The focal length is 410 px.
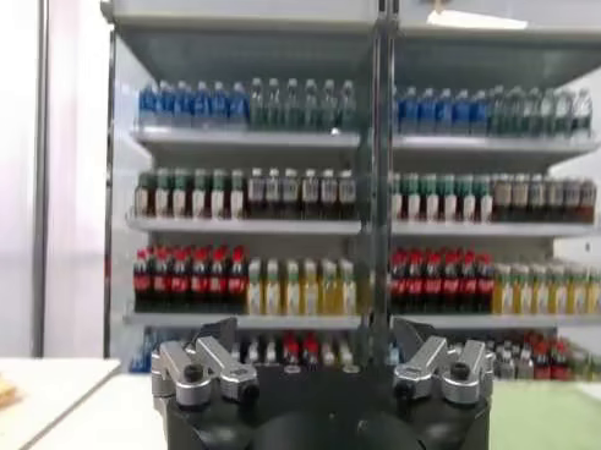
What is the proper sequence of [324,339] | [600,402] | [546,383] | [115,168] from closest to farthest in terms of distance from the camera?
[600,402] < [546,383] < [115,168] < [324,339]

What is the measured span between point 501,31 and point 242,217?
1196mm

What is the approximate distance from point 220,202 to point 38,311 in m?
1.317

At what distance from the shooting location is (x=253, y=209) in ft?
5.135

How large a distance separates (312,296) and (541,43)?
1.327 meters

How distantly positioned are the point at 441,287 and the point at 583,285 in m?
0.560

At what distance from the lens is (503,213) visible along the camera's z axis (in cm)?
162.6

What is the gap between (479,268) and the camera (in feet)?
5.175

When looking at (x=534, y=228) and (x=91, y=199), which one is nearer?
(x=534, y=228)

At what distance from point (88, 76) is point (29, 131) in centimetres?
43.0

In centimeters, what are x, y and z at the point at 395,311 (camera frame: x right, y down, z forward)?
(36.5, 33.0, 155.1)

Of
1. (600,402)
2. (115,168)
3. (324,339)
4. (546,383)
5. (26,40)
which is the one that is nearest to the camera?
(600,402)

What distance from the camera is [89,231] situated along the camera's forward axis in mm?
2156

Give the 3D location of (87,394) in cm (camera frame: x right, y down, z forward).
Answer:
(-34.6, 27.5, 63.7)

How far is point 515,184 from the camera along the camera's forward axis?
1621 millimetres

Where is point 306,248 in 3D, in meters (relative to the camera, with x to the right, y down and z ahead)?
(0.027, 0.109, 1.849)

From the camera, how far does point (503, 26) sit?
5.017 ft

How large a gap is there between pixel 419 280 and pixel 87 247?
1.721 m

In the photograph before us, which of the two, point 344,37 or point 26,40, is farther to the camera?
point 26,40

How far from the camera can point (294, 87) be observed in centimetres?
163.4

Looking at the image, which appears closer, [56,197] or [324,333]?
[324,333]

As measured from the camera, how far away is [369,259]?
1.467 meters

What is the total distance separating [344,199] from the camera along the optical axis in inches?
62.55
